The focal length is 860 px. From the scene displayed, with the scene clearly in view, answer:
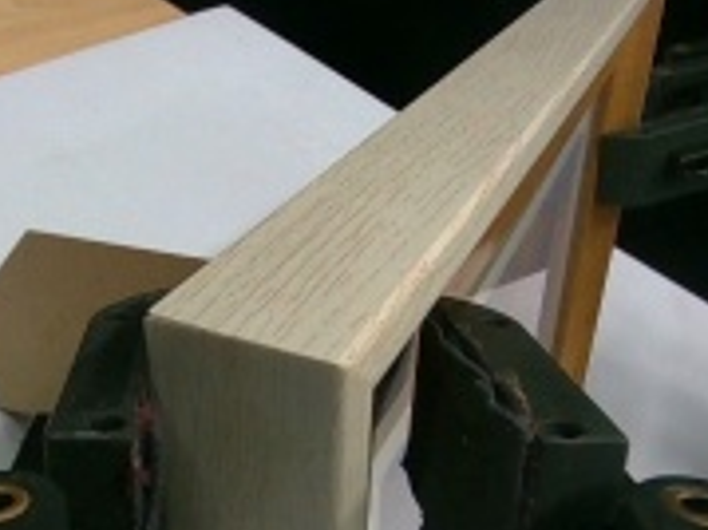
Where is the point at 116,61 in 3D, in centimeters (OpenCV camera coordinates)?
(-13.6, -11.6, 48.7)

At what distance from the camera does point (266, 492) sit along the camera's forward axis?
0.081 m

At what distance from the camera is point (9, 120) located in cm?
39.9

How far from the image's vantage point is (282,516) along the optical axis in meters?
0.081

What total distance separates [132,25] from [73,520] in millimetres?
540

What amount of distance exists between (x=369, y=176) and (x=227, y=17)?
51.3 centimetres

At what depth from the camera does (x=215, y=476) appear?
83 mm

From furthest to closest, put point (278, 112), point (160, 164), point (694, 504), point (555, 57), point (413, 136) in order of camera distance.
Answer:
1. point (278, 112)
2. point (160, 164)
3. point (555, 57)
4. point (413, 136)
5. point (694, 504)

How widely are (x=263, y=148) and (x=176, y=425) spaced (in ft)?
1.341

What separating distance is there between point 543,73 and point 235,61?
0.393 metres

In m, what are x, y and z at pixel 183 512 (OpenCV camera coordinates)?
(-0.018, 0.026, 0.086)

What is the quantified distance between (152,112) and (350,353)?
41.1 cm

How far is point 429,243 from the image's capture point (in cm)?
9.3

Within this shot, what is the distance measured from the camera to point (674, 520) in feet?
0.229

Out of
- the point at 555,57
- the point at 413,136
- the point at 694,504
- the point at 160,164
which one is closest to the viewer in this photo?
the point at 694,504

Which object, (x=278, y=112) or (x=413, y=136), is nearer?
(x=413, y=136)

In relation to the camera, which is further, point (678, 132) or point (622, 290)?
point (622, 290)

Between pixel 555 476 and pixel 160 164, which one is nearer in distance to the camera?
pixel 555 476

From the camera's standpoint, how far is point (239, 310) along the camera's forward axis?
80 millimetres

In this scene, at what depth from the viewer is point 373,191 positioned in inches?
4.18

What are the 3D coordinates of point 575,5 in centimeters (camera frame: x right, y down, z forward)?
(5.6, -6.7, 24.3)

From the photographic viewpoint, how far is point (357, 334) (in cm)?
7.6
